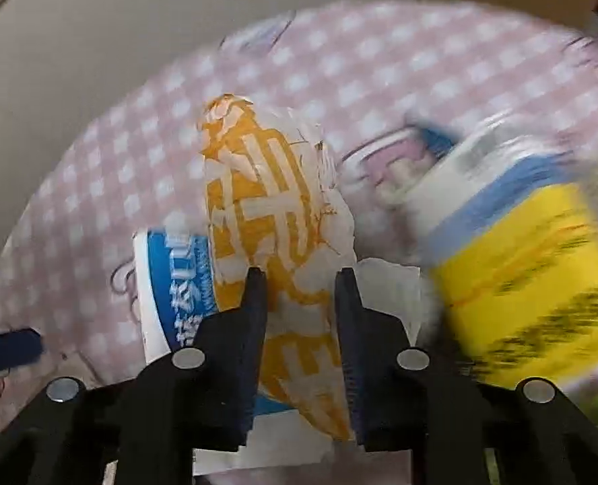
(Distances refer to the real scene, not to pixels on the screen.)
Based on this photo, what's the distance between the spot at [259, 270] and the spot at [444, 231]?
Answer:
About 7.0 centimetres, straight-line.
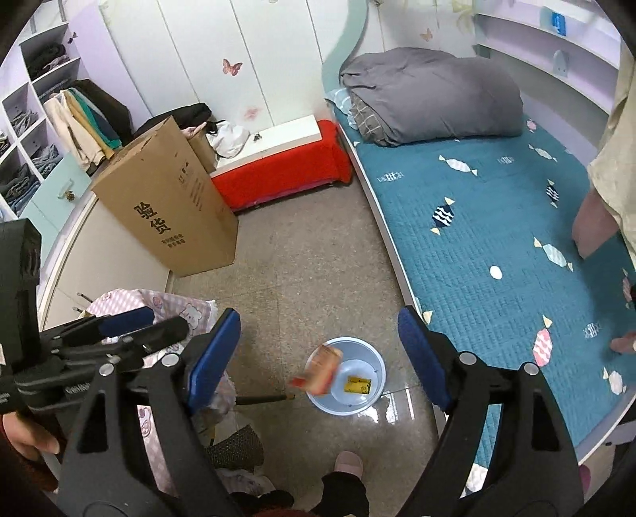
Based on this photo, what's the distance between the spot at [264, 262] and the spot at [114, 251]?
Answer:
About 83.7 centimetres, straight-line.
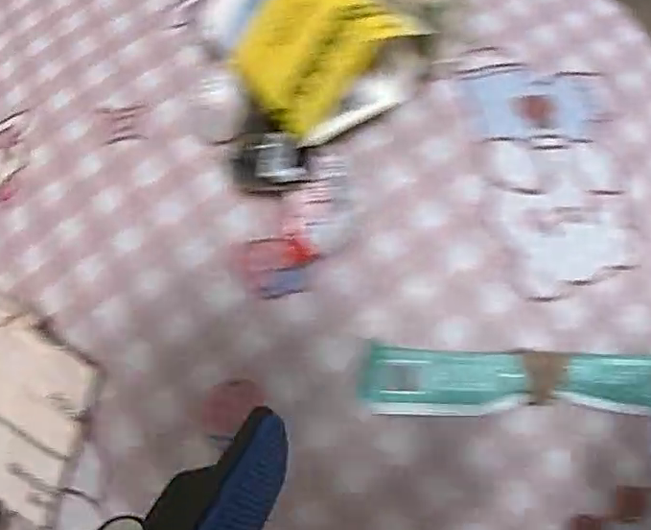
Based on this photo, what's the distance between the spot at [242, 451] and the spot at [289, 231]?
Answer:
About 16.9 centimetres, straight-line.
